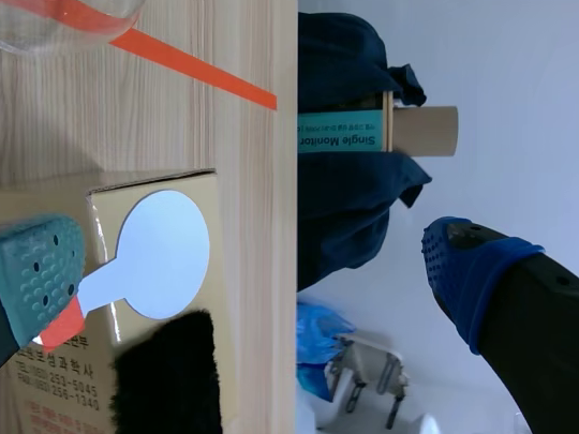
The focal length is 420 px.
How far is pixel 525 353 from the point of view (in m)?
0.08

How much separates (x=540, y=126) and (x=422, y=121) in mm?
562

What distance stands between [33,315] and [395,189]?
0.60 m

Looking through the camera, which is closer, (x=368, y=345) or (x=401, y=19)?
(x=401, y=19)

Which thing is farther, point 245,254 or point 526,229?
point 526,229

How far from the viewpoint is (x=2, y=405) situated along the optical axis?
0.26m

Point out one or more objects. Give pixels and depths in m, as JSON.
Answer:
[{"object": "box", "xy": [50, 406], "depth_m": 0.232}, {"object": "paddle", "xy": [162, 251], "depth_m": 0.230}]

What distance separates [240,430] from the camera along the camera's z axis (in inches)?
19.40

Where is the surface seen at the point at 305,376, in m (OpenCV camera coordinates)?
(0.080, 0.829, 2.161)

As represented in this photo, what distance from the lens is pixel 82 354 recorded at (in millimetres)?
209

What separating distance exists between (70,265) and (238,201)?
1.224 feet

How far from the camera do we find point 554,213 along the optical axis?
3.867 ft

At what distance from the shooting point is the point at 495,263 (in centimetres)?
8.8

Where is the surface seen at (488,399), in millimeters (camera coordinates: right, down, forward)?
(1025, 941, 2122)

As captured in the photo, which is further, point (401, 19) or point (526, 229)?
point (526, 229)

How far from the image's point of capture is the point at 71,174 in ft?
0.96

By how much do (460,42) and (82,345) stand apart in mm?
986

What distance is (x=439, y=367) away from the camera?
2.08 m
